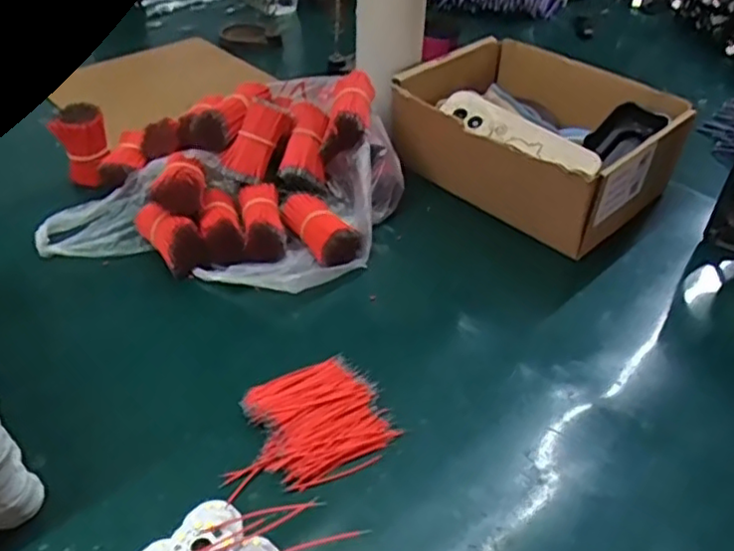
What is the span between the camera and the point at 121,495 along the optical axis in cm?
36.2

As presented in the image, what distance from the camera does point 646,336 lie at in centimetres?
47.6

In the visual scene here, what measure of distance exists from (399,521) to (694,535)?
0.527 feet

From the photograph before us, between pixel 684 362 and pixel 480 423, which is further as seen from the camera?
pixel 684 362

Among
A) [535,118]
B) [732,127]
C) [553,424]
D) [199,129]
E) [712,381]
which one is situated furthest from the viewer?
[732,127]

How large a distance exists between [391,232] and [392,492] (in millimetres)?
272

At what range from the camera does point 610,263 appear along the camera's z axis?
534 mm

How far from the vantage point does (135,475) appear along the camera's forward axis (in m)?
0.374

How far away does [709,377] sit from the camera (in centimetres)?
45.8

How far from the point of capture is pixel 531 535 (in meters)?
0.352

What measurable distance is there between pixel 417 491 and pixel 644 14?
0.958m

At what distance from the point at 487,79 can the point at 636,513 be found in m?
0.452

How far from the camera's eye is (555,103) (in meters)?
0.679

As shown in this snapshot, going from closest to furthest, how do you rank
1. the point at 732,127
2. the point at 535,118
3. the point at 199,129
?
the point at 199,129 → the point at 535,118 → the point at 732,127

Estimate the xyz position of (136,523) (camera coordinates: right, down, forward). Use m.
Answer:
(-0.123, 0.133, 0.350)

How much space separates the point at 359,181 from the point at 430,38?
0.336 metres

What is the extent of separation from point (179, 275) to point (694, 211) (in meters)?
0.447

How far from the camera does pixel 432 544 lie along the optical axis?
13.61 inches

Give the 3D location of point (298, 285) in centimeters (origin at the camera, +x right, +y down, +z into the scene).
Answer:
(-5.1, 0.8, 48.6)

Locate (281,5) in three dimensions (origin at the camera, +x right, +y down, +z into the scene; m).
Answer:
(-0.119, -0.378, 0.914)

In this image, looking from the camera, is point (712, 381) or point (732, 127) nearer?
point (712, 381)

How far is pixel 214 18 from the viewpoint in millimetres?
899

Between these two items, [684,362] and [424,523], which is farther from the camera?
[684,362]
